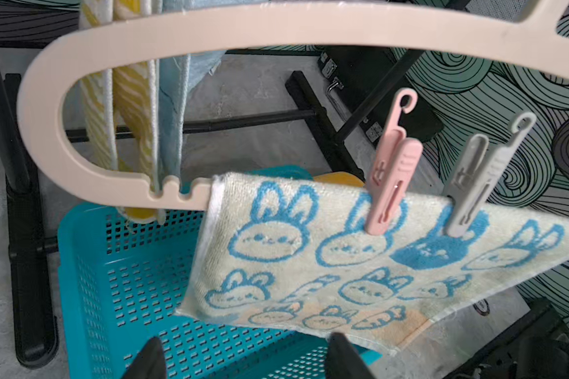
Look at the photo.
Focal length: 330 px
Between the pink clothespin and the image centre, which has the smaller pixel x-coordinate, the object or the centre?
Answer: the centre
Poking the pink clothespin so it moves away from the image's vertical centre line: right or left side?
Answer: left
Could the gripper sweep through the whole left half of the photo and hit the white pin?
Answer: no
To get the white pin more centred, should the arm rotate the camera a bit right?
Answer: yes
